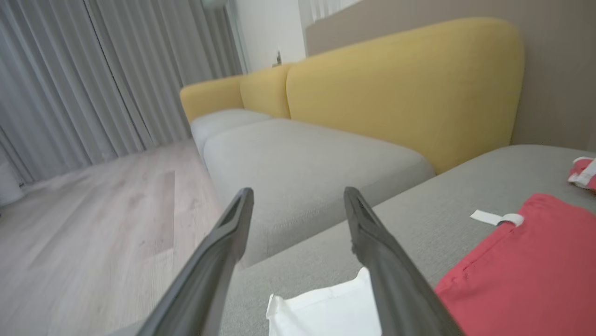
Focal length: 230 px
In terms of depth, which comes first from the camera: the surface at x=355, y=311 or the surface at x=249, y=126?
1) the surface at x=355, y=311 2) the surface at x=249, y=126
1)
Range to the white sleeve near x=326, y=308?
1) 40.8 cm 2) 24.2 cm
2)
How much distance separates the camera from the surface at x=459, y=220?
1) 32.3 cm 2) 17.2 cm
1)
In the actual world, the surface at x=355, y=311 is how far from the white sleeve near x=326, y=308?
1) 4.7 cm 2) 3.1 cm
2)
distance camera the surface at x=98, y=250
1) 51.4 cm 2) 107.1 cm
2)
